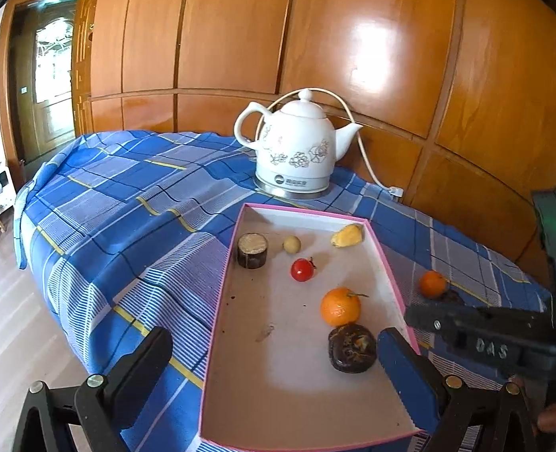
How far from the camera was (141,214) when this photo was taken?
343 mm

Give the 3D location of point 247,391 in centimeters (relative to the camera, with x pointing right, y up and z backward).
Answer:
(-2.5, -13.4, -16.6)

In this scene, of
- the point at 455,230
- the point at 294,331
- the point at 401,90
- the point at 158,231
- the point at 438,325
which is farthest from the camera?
the point at 455,230

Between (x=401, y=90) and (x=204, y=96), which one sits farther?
(x=204, y=96)

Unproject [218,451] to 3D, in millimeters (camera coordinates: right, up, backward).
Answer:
(-48, -177, -128)

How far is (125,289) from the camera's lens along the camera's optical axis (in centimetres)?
23.0

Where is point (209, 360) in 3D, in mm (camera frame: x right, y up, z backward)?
(-52, -101, -161)

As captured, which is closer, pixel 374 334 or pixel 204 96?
pixel 374 334

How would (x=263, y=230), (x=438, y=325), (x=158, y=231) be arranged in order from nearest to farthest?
(x=438, y=325) → (x=158, y=231) → (x=263, y=230)

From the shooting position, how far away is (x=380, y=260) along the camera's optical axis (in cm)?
29.7

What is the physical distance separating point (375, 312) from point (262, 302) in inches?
5.13

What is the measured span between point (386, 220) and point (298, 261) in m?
0.25

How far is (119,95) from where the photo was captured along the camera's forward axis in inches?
32.22

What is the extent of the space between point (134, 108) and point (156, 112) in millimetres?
156

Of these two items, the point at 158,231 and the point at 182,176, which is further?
the point at 182,176

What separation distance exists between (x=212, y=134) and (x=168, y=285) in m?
0.60

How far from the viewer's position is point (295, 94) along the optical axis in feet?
1.83

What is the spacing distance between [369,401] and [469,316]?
0.397ft

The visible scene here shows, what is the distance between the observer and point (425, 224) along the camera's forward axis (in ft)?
1.53

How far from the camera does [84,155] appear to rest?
0.56 metres

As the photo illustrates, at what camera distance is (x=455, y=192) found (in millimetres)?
472

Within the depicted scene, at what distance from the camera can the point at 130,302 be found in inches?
8.66

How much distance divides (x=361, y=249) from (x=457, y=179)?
0.35 metres
